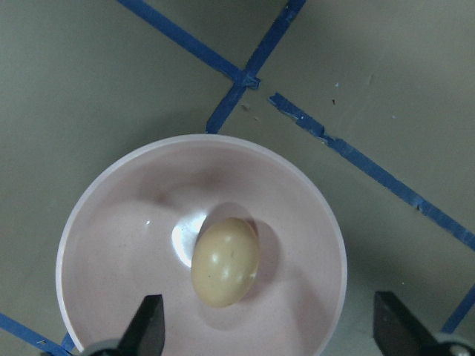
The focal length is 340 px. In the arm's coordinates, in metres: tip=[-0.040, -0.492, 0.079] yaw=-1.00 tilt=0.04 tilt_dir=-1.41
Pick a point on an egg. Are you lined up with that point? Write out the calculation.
Egg: at (226, 254)
Spot straight below the gripper: (257, 265)
Gap right in the image ≈ -0.019 m
Gap up in the image ≈ 0.009 m
Image right, in the arm's axes = (cos(yaw), sin(yaw)) = (cos(-1.00), sin(-1.00)) = (0.540, -0.841)
Image up, in the arm's axes = (-sin(yaw), cos(yaw)) = (0.841, 0.540)
Move = gap right × image right + gap up × image up = -0.019 × (0.540, -0.841) + 0.009 × (0.841, 0.540) = (-0.003, 0.021) m
Goal = tip + move = (-0.040, -0.492) + (-0.003, 0.021) = (-0.043, -0.471) m
Length of the move = √((-0.003)² + 0.021²) = 0.021 m
Lined up (within 0.02 m)? 0.021 ≥ 0.02, so no
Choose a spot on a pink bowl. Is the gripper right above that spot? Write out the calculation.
Pink bowl: at (136, 222)
Spot straight below the gripper: (257, 265)
Gap right in the image ≈ -0.075 m
Gap up in the image ≈ 0.024 m
Image right, in the arm's axes = (cos(yaw), sin(yaw)) = (cos(-1.00), sin(-1.00)) = (0.540, -0.841)
Image up, in the arm's axes = (-sin(yaw), cos(yaw)) = (0.841, 0.540)
Move = gap right × image right + gap up × image up = -0.075 × (0.540, -0.841) + 0.024 × (0.841, 0.540) = (-0.020, 0.076) m
Goal = tip + move = (-0.040, -0.492) + (-0.020, 0.076) = (-0.060, -0.416) m
Length of the move = √((-0.020)² + 0.076²) = 0.079 m
Lined up (within 0.02 m)? 0.079 ≥ 0.02, so no
